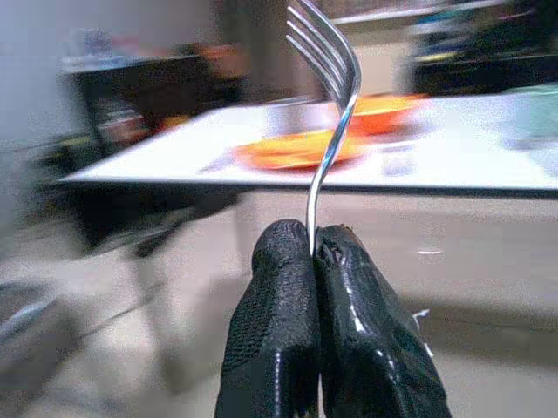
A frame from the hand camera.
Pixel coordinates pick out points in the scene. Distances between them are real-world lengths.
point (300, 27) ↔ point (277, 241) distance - 8.5cm.
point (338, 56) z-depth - 11.4cm.
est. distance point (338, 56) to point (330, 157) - 3.4cm.
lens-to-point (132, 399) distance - 91.5cm.
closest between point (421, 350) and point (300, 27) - Point (421, 350).
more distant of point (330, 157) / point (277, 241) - Point (330, 157).
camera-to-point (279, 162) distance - 57.7cm.
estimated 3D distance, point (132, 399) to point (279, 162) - 76.6cm.
